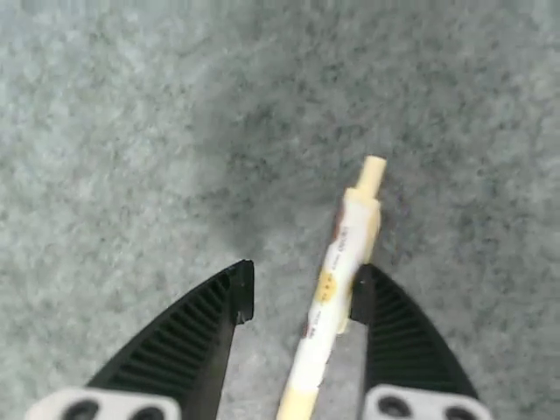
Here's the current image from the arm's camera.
**Does pixel (385, 385) appear closer to the camera than pixel (145, 32) in this picture? (yes/no)**
Yes.

**Does pixel (116, 313) appear closer to the camera than pixel (504, 163) in this picture? (yes/no)**
No.

**distance from camera to pixel (412, 234)? Measure in centimeters.**
Approximately 12.0 cm.

**How much distance separates the camera from pixel (304, 247)? Measure in centimeters.**
Approximately 12.5 cm.

**How far away does pixel (284, 268) sit from the point where this was shot? Measure in centimeters.**
Approximately 12.7 cm.

**Quick check: how far is pixel (116, 313) from pixel (504, 163)? Measure in centimeters.**
Approximately 13.3 cm.

